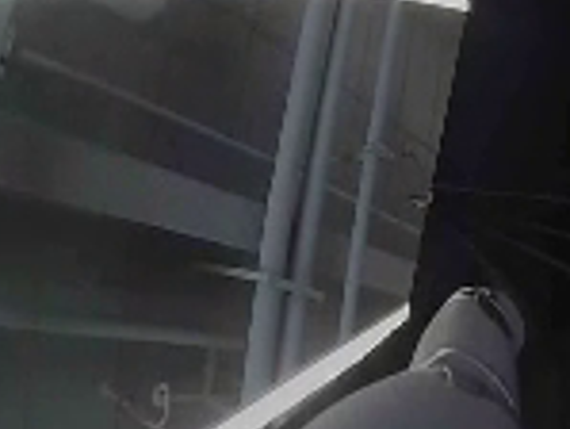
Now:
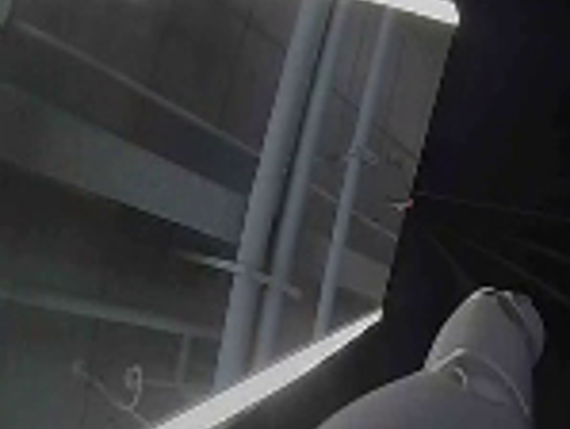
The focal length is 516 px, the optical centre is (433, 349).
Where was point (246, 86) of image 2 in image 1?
[257, 92]
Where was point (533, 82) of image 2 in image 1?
[551, 64]
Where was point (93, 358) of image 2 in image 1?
[120, 379]
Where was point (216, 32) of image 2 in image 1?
[223, 41]
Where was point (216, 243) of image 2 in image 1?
[236, 253]
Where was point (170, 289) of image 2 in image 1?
[193, 303]
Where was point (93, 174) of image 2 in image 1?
[109, 197]
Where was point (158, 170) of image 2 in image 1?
[174, 186]
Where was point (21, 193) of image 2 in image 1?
[37, 223]
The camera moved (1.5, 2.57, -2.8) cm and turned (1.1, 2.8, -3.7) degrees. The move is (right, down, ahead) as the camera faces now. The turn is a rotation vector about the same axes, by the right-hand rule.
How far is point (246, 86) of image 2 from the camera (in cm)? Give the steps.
In image 1: (257, 92)
Lens distortion: too large to triangulate
Estimated depth ≈ 242.1 cm
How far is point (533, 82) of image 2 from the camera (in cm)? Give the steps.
In image 1: (551, 64)
Lens distortion: too large to triangulate
Estimated depth ≈ 145.2 cm
